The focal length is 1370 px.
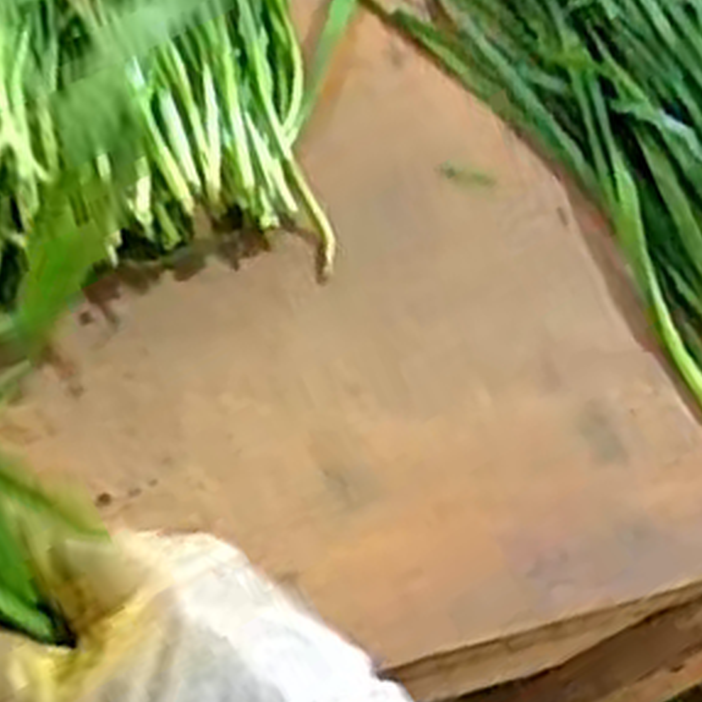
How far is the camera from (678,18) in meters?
0.604

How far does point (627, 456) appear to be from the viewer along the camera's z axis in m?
0.495

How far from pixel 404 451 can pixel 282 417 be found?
4.7cm

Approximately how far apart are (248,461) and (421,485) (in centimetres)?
6.2

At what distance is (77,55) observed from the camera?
54.3cm

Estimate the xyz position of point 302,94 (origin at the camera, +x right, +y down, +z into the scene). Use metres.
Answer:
(-0.020, -0.111, 0.618)

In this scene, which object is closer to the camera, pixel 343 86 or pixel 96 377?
pixel 96 377

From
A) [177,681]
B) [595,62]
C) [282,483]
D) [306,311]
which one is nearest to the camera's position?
[177,681]

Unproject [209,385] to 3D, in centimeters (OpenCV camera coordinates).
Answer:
(-5.2, 1.3, 51.5)

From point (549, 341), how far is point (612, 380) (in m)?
0.030

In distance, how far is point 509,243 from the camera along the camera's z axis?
1.842 ft

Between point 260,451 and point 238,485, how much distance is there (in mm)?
17

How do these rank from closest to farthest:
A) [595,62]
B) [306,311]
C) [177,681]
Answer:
[177,681]
[306,311]
[595,62]

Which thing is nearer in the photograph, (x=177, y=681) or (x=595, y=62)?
(x=177, y=681)

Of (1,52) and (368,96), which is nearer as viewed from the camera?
(1,52)

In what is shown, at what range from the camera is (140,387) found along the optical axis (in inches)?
20.29

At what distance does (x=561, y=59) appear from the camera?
0.614m

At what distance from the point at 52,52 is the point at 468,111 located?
18.1 cm

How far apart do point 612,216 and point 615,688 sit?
19.2 centimetres

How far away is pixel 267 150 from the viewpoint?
575 millimetres

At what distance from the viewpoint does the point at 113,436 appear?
0.505 meters

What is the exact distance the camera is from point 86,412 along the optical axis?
51.2 centimetres

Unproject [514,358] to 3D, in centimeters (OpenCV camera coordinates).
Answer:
(6.2, 0.3, 52.1)
